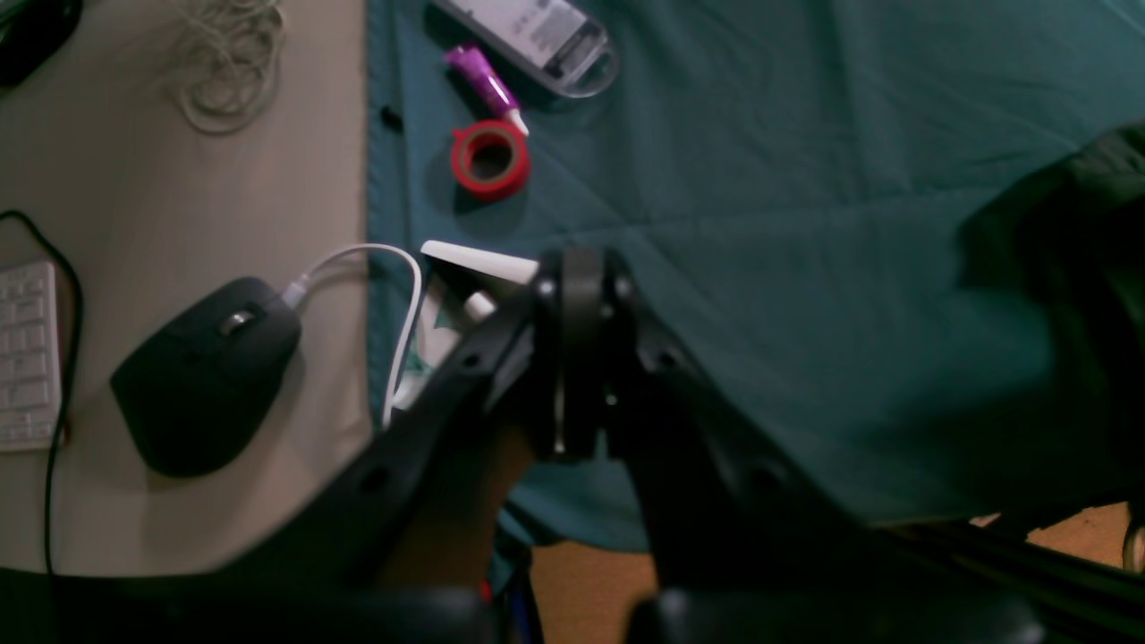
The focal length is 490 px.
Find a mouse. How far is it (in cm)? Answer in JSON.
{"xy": [207, 371], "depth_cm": 27.0}
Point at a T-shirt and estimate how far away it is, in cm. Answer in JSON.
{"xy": [1091, 251], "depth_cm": 26.0}
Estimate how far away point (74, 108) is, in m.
0.362
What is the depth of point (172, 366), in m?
0.267
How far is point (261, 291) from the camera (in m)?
0.294
